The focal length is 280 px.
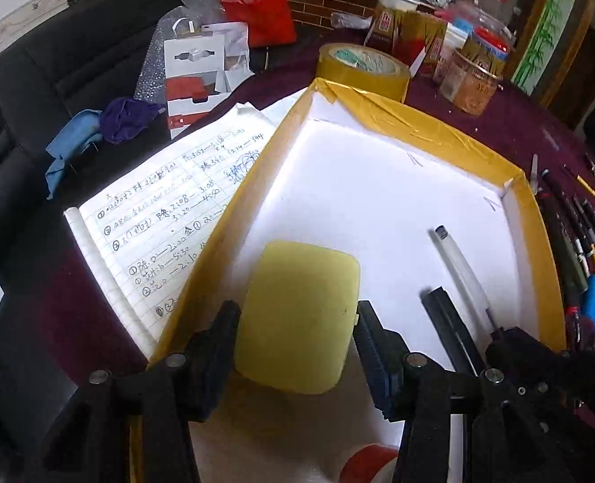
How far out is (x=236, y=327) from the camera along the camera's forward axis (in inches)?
4.20

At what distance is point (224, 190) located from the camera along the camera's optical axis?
0.585ft

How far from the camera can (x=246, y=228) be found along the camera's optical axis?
0.153 meters

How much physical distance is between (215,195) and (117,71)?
93.6 centimetres

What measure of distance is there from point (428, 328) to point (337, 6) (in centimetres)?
133.7

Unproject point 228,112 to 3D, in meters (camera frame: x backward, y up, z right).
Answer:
(-0.216, 0.113, -0.061)

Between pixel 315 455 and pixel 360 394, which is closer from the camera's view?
pixel 315 455

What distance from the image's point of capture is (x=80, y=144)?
0.582 metres

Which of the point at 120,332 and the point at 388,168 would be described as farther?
the point at 388,168

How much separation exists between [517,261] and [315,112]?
227 millimetres

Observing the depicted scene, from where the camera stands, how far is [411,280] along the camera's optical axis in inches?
6.43

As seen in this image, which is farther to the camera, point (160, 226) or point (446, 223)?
point (446, 223)

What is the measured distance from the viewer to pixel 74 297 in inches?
4.95

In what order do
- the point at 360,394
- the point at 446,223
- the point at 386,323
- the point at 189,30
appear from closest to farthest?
the point at 360,394 < the point at 386,323 < the point at 446,223 < the point at 189,30

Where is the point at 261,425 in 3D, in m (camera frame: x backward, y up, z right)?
(-0.109, -0.087, -0.017)

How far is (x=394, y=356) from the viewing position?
8.0 centimetres

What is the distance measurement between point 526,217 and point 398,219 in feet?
0.455

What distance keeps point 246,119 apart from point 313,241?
0.392 ft

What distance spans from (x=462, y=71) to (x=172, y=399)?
436mm

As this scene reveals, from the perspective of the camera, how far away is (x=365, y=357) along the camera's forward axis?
0.309 feet

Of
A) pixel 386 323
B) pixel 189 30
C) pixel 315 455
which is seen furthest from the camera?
pixel 189 30

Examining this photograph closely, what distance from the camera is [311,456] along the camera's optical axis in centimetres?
10.3

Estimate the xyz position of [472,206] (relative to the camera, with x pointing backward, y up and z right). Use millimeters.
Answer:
(-212, 31, 158)
